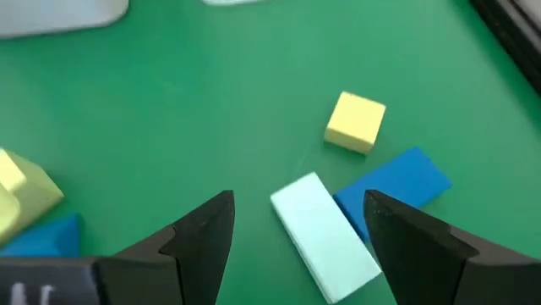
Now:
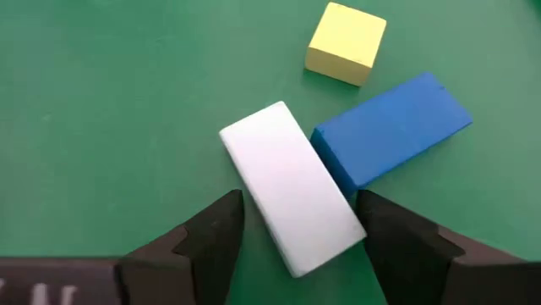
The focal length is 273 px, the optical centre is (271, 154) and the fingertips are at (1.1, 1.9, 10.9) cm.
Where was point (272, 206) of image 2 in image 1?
[310, 248]
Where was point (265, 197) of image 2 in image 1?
[305, 243]
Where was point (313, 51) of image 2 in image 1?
[330, 130]
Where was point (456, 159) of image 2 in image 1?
[440, 215]
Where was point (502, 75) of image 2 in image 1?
[476, 148]
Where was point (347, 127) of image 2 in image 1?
[360, 189]
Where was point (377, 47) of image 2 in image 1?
[378, 127]
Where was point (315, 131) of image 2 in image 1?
[336, 196]
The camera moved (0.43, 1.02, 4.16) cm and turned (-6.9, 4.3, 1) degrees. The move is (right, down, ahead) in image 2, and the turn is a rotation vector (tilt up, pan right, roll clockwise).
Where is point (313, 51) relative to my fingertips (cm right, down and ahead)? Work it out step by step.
Match in image 1: (330, 130)
Lens distortion: small
Without the rotation = (330, 130) rotated by (6.9, -4.3, -1) degrees = (309, 96)
Shift in y = 96 - 51 = 45 px
Pixels from centre = 96 - 154 = -58 px
Depth = (focal length · move down - pixels from centre · move ahead) / shift = (273 · 1.02 - (-58) · 4.16) / 45 = (278.46 - (-241.28)) / 45 = 519.74 / 45 = 11.5 cm
Right of the camera = (x - centre x) · depth / focal length = (313 - 271) · 11.5 / 273 = 1.8 cm
Down from the camera = (y - centre y) · depth / focal length = (51 - 154) · 11.5 / 273 = -4.3 cm
Offset = (right, down, depth) - fingertips = (1.8, -4.3, 11.5) - (1.1, 1.9, 10.9) = (0.7, -6.2, 0.6) cm
Between the fingers? no
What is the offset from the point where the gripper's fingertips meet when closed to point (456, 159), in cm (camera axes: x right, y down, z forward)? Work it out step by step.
Match in image 1: (440, 215)
Lens distortion: small
Without the rotation = (440, 215) rotated by (6.9, -4.3, -1) degrees = (411, 177)
Shift in x = 411 - 456 = -45 px
Pixels from centre = 411 - 271 = 140 px
Depth = (focal length · move right - pixels from centre · move ahead) / shift = (273 · 0.43 - 140 · 4.16) / (-45) = (117.39 - 582.4) / (-45) = -465.01 / (-45) = 10.3 cm
Right of the camera = (x - centre x) · depth / focal length = (456 - 271) · 10.3 / 273 = 7.0 cm
Down from the camera = (y - centre y) · depth / focal length = (159 - 154) · 10.3 / 273 = 0.2 cm
Offset = (right, down, depth) - fingertips = (7.0, 0.2, 10.3) - (1.1, 1.9, 10.9) = (5.9, -1.7, -0.6) cm
Between the fingers? no
